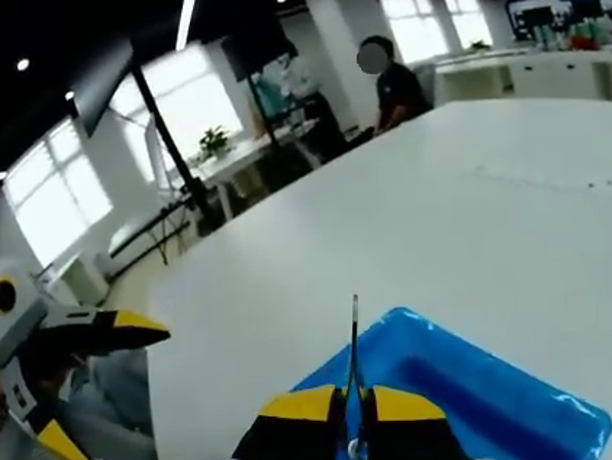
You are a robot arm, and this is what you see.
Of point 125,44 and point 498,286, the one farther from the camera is point 125,44.
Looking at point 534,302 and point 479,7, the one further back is point 479,7.
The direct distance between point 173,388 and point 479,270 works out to fourteen inches.
